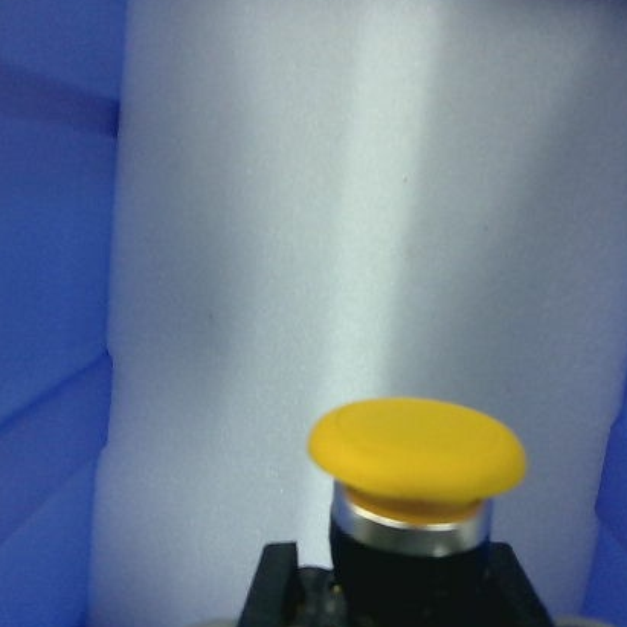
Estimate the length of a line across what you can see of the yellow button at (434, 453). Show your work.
True size ≈ 4.1 cm
Endpoints: (311, 453), (522, 453)
Apparent size = 522 - 311 = 211 px
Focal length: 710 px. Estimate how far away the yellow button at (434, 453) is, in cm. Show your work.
Depth = focal length * true size / apparent size = 710 * 4.1 / 211 = 13.8 cm
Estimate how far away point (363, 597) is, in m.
0.14
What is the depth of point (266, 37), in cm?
22.0
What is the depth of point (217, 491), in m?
0.25
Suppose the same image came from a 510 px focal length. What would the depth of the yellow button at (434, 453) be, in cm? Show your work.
Depth = focal length * true size / apparent size = 510 * 4.1 / 211 = 9.9 cm
